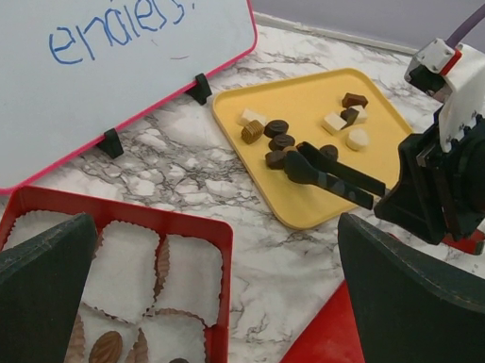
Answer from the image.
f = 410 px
<question>The red box at x=32, y=198 within 400 millimeters of the fingers' ends? Return a boolean.</question>
<answer>true</answer>
<question>The dark chocolate at x=276, y=127 within 200 millimeters of the fingers' ends? Return a boolean.</question>
<answer>false</answer>
